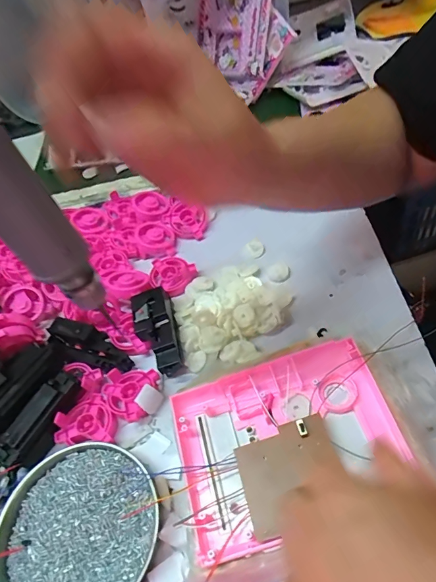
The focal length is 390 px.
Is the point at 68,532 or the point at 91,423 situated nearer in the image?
the point at 68,532

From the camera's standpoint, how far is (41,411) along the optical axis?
34.9 centimetres

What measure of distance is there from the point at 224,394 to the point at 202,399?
0.019 meters

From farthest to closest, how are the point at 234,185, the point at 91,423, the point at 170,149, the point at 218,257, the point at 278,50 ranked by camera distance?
the point at 278,50
the point at 218,257
the point at 91,423
the point at 234,185
the point at 170,149

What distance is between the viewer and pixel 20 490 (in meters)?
0.318

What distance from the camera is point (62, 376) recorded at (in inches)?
14.56

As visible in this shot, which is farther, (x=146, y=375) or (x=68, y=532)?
(x=146, y=375)

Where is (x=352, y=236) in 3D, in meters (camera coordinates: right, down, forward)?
(0.153, -0.058, 0.442)

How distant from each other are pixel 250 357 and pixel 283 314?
0.205 ft

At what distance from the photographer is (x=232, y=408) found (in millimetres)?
314

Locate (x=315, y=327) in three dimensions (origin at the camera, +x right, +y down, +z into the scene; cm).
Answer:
(9.9, 3.9, 38.5)

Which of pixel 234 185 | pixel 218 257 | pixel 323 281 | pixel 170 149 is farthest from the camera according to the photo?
pixel 218 257

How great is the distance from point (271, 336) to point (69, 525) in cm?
24.5

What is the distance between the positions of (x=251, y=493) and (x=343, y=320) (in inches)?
7.74

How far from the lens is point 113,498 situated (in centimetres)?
30.5

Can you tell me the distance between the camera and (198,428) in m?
0.308

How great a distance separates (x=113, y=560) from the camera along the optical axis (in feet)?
0.915

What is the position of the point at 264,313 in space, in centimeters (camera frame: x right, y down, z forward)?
(4.8, 2.6, 39.8)

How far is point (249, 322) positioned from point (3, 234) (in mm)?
240

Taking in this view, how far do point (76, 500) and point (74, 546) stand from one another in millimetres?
34

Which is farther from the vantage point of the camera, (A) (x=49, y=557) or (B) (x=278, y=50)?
(B) (x=278, y=50)

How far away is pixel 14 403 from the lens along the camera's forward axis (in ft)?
1.168

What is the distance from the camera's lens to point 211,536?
254 mm
